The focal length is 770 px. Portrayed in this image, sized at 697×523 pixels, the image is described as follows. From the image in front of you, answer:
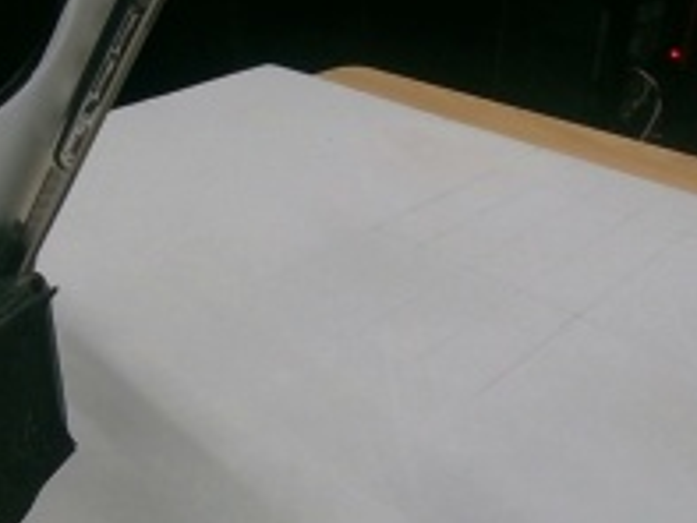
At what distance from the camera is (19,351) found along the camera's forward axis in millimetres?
81

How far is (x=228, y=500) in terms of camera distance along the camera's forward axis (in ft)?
0.82

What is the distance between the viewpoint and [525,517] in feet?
0.79

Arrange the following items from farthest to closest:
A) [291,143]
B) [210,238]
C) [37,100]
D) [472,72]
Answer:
[472,72] > [291,143] > [210,238] > [37,100]

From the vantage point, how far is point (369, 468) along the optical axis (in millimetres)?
260

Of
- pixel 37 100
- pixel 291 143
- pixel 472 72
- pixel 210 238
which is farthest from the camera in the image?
pixel 472 72

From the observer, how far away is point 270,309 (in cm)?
34.5

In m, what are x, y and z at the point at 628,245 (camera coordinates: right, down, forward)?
(0.143, -0.008, 0.388)

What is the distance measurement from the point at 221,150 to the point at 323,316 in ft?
0.68

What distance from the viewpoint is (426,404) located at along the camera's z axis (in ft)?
0.94

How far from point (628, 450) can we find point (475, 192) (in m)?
0.21

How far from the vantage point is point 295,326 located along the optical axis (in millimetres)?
334

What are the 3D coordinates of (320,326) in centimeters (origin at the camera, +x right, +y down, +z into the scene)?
(-1.2, 2.8, 33.3)

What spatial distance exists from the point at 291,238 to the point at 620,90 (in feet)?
5.67

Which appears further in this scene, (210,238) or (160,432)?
(210,238)

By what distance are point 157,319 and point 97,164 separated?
0.19 m

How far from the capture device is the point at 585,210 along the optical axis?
42.2cm

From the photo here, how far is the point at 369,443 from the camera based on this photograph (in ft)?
0.89

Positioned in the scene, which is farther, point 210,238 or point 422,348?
point 210,238

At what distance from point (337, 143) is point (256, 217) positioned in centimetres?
11.5

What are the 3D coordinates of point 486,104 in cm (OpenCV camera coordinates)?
(11.4, -12.9, 63.2)

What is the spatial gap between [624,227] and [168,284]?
0.772ft

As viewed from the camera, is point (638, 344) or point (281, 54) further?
point (281, 54)
